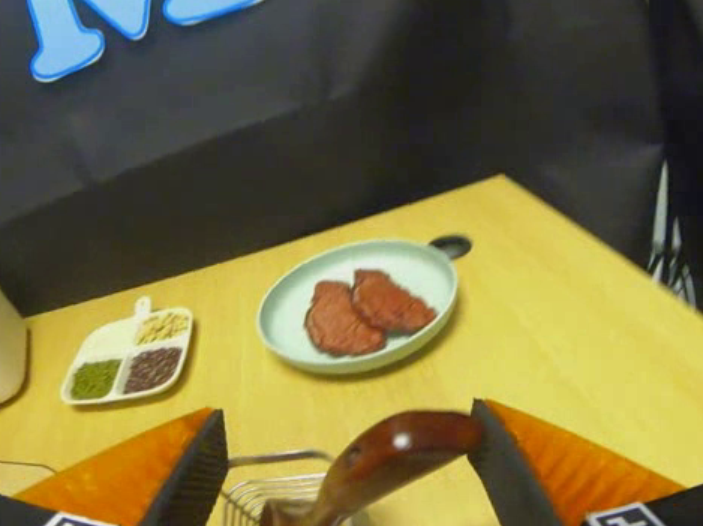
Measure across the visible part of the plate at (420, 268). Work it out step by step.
Physical span ≈ 21.0 cm
Edges: (263, 339), (456, 275)
Span in the image = sqrt((456 - 263)^2 + (339 - 275)^2) = 203 px
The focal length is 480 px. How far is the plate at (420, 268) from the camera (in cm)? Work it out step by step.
Depth = focal length * physical span / span in the image = 480 * 21.0 / 203 = 49.7 cm
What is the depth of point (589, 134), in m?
0.69
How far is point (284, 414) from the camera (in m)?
0.38
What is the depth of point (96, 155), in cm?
61.2
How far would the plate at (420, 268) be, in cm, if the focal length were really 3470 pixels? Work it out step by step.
Depth = focal length * physical span / span in the image = 3470 * 21.0 / 203 = 359.0 cm
